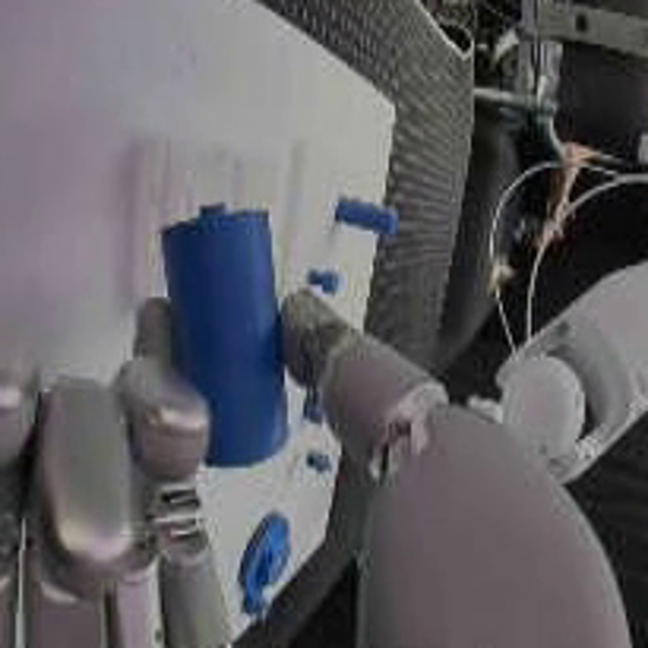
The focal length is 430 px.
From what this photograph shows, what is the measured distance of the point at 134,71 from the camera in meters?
0.150

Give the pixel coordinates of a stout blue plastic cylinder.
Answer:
[226, 324]

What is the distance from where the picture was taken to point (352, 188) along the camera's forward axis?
0.331 metres

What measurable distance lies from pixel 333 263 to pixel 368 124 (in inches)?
3.91

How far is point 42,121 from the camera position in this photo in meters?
0.121

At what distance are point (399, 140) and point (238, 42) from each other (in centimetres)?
24.4

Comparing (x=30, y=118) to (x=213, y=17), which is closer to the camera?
(x=30, y=118)

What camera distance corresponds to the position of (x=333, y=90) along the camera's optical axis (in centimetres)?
28.2

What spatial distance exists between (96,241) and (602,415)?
399 mm

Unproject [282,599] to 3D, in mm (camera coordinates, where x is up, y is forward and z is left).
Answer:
(-232, 408, 38)

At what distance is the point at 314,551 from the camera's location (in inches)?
17.97

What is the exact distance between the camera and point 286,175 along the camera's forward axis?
0.252 metres

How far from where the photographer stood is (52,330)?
13.8 cm

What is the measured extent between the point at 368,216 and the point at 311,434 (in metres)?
0.154

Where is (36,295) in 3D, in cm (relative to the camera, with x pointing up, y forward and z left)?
(1.2, 13.0, 10.2)

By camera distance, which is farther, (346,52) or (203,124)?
(346,52)

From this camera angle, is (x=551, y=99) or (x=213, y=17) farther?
(x=551, y=99)

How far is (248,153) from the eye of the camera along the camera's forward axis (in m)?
0.219
